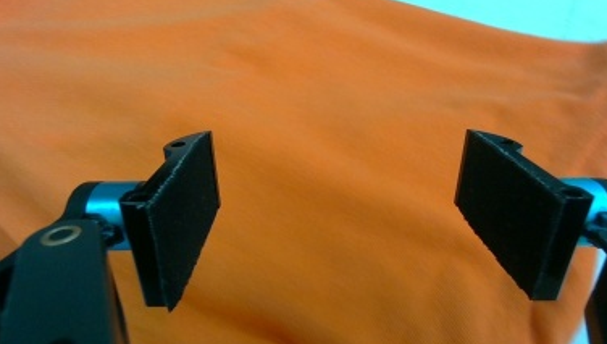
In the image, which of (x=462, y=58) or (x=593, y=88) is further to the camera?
(x=462, y=58)

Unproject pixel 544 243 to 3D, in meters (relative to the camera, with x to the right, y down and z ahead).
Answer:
(0.053, 0.016, 0.075)

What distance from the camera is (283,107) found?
7.84 inches

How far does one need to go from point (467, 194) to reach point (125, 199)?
0.094 m

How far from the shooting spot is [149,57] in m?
0.232

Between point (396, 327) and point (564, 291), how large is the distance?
62 mm

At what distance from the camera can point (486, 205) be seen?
9.6 centimetres

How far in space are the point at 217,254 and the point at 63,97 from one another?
5.57 inches

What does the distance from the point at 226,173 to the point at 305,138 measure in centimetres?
4.4

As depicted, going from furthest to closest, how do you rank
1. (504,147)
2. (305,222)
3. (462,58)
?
(462,58) > (305,222) > (504,147)

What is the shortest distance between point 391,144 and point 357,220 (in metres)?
0.042

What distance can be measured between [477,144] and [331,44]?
15.5 cm

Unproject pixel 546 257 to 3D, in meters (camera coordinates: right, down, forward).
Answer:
(0.053, 0.019, 0.076)

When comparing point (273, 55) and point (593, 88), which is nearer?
point (593, 88)

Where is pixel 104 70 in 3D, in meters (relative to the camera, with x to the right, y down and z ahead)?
(-0.126, -0.064, 0.223)

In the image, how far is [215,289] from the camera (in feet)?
0.458

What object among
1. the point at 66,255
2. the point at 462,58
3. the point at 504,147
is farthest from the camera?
the point at 462,58

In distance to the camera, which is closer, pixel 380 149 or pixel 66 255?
pixel 66 255

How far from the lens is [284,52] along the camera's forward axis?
23.1 cm

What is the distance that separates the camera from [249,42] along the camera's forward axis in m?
0.239

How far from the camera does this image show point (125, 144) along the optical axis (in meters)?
0.186

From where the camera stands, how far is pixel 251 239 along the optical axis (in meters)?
0.152

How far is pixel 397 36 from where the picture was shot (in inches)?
8.95
